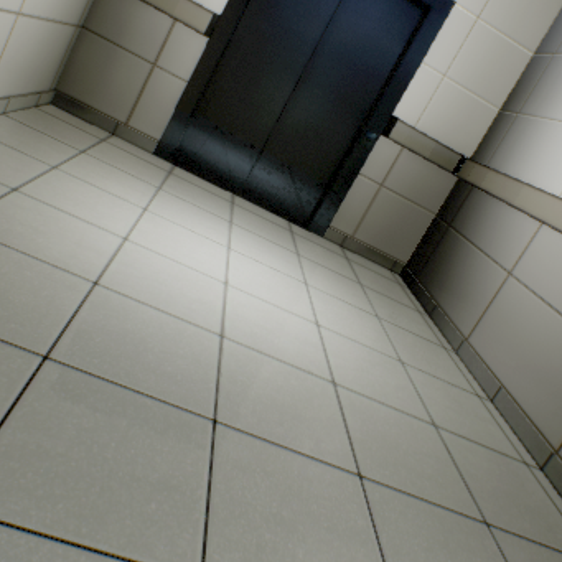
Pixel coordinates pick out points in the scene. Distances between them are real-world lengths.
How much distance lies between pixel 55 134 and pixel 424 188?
279 cm

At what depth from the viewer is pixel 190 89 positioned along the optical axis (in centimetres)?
382

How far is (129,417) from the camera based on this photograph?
1.47 metres

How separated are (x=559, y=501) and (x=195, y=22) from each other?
356 centimetres

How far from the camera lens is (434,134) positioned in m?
4.10

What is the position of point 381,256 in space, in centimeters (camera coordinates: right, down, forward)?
(87, -24, 447)

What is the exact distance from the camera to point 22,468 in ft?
3.91

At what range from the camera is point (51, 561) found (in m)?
1.07

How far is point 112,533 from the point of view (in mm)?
1170

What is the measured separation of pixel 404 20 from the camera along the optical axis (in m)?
3.83

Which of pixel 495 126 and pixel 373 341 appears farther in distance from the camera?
pixel 495 126

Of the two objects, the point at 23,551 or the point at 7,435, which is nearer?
the point at 23,551

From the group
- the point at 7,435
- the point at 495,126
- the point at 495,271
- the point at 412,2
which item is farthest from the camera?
the point at 495,126

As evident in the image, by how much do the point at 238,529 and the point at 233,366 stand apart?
26.4 inches

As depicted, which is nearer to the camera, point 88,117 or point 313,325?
point 313,325

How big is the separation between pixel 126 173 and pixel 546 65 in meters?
3.12

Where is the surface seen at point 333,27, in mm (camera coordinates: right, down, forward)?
(413, -1977, 3826)

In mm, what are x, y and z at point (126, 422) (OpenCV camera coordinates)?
(-392, 349, 1450)

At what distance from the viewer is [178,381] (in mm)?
1711

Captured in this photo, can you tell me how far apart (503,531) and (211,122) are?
10.8 feet

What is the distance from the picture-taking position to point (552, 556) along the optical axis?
6.23 feet

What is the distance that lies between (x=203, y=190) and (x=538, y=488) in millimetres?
2715

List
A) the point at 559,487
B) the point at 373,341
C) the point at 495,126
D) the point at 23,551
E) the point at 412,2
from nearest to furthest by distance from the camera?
1. the point at 23,551
2. the point at 559,487
3. the point at 373,341
4. the point at 412,2
5. the point at 495,126
